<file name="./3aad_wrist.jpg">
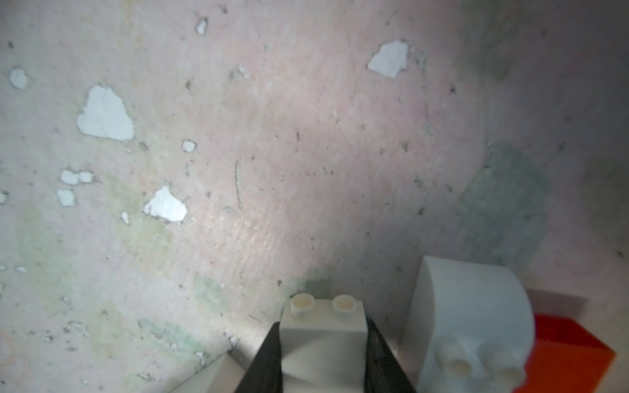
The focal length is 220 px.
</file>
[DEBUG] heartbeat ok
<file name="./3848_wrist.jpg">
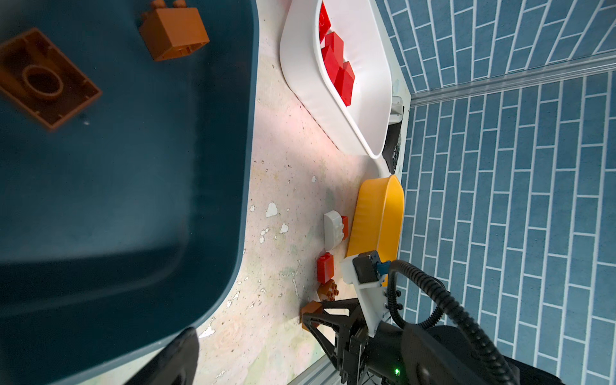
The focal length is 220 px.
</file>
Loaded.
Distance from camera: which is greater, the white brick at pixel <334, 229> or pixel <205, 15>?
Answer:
Probably the white brick at pixel <334, 229>.
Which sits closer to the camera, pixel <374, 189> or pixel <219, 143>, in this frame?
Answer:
Going with pixel <219, 143>.
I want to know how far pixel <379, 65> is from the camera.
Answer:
Roughly 0.377 m.
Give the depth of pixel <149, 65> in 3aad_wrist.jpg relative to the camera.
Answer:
It's 0.074 m away.
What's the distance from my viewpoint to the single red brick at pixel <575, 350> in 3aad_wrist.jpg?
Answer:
Depth: 0.074 m.
